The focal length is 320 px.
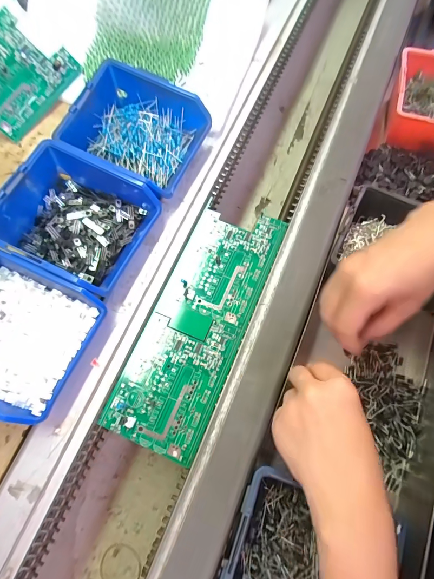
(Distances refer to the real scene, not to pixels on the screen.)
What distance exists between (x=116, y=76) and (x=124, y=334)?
11.49 inches

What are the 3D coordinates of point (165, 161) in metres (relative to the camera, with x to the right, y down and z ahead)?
(-0.058, -0.143, 0.357)

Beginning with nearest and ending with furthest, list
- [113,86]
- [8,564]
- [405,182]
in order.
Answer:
[8,564] → [113,86] → [405,182]

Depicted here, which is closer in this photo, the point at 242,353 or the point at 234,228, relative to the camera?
the point at 242,353

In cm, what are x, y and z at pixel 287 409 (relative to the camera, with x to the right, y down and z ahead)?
(5.5, 9.4, 24.8)

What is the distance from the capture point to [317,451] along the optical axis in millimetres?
220

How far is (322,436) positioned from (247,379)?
90 millimetres

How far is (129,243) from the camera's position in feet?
1.10

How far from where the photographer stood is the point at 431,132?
0.40 m

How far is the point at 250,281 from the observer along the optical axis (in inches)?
13.43

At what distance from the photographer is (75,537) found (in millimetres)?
357

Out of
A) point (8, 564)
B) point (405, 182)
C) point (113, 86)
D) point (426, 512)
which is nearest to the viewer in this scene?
point (8, 564)

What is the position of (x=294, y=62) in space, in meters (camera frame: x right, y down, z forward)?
(0.169, -0.498, 0.699)

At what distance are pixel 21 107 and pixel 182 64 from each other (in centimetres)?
21.1

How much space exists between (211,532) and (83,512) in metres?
0.18

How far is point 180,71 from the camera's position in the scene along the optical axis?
1.379 feet

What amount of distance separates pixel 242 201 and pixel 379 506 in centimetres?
41.1

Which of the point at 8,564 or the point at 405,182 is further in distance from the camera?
the point at 405,182

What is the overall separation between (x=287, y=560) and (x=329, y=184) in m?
0.36

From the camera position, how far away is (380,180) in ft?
1.40

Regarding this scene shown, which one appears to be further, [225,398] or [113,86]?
[113,86]

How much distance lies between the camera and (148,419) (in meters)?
0.30

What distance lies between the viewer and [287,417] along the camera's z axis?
0.805 feet
